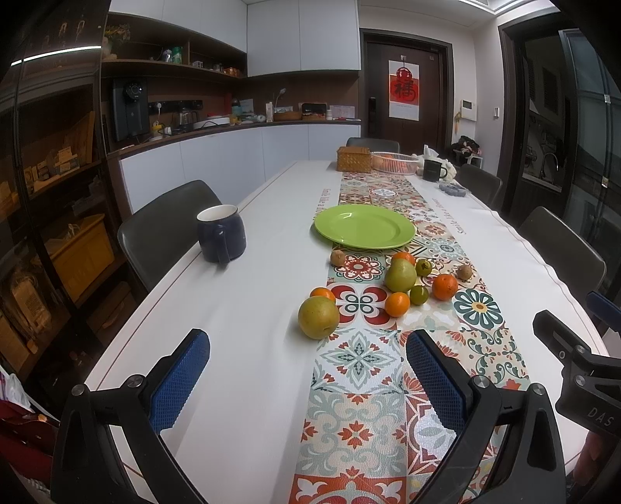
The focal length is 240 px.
- estimated 3D distance, the spot at pixel <427, 92> to the table near <241, 310>: 275 cm
- which nearer the spot at pixel <225, 185> or the spot at pixel <236, 309>: the spot at pixel <236, 309>
- camera distance the spot at pixel <427, 92> minus the spot at pixel <184, 418>: 161 cm
